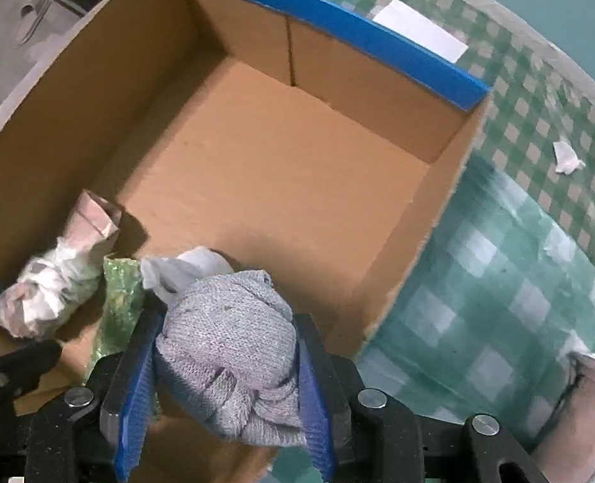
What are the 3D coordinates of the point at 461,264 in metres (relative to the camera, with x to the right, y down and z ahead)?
(0.121, 0.017, 0.269)

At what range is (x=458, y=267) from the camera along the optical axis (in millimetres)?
268

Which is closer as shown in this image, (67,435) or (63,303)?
(67,435)

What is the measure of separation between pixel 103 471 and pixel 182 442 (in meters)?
0.213

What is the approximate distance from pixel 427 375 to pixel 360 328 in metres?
0.122

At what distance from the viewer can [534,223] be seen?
0.273 m

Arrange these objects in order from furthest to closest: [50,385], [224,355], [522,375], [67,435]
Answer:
[522,375]
[50,385]
[224,355]
[67,435]

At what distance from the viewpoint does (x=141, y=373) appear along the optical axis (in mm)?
84

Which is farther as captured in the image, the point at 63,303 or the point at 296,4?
the point at 63,303

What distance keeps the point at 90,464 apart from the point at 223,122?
0.875ft

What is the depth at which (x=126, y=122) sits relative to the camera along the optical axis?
0.910ft

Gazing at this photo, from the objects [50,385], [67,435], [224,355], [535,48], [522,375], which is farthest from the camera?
[535,48]

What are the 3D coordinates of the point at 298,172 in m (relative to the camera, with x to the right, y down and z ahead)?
(0.001, -0.050, 0.280)

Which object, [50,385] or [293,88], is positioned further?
[293,88]

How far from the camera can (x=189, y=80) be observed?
0.965 feet

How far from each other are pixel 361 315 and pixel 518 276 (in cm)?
16.0

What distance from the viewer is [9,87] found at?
1.094m

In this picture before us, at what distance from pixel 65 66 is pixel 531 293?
1.186ft

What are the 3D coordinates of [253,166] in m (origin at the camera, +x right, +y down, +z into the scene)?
(-0.032, -0.055, 0.281)

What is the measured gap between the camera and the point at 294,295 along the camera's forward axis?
10.41 inches

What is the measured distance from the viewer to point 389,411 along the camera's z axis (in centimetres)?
7.7

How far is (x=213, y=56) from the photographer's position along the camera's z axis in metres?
0.298

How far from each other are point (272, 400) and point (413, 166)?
0.739 feet
